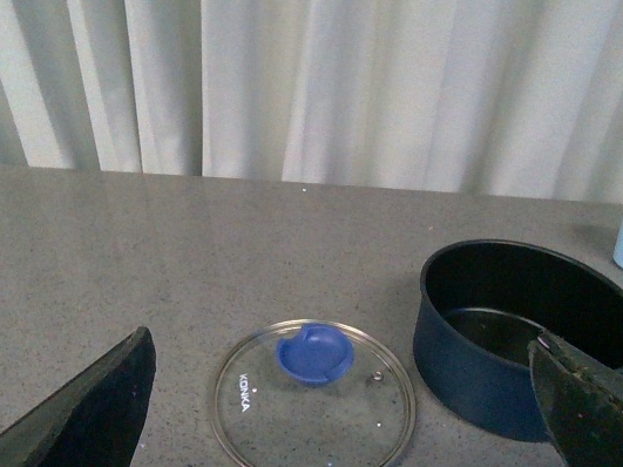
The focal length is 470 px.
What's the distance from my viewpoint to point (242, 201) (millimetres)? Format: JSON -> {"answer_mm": 696}
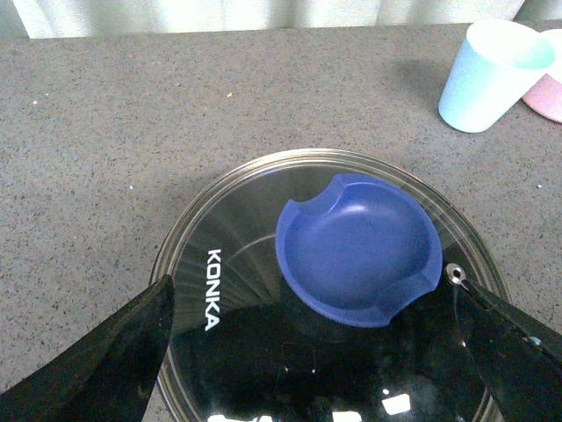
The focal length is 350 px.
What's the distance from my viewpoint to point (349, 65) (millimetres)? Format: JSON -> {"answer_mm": 406}
